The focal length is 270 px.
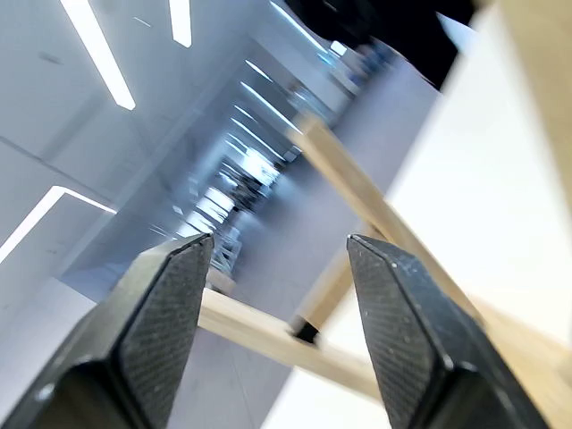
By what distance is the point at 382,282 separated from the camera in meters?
0.072

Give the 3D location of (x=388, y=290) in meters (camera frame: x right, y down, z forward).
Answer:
(0.026, 0.016, 0.069)

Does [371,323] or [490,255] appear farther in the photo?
[490,255]

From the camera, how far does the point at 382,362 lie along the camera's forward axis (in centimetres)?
7.4

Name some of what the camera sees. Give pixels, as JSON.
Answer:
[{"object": "crossbar", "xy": [260, 330]}]

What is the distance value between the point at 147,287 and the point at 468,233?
14.75 inches

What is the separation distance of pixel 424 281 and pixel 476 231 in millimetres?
327

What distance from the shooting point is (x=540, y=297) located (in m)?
0.229

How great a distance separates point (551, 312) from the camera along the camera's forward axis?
216mm

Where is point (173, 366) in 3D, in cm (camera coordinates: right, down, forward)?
(-2.9, 3.6, 7.0)

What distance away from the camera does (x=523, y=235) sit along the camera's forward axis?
10.76 inches

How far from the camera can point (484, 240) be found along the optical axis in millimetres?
309

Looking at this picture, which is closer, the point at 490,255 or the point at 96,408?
the point at 96,408

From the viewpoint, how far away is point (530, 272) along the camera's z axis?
247 mm

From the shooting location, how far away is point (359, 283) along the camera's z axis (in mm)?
92

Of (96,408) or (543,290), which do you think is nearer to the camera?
(96,408)

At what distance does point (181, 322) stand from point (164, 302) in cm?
1.3

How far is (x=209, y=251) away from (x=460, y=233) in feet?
1.153
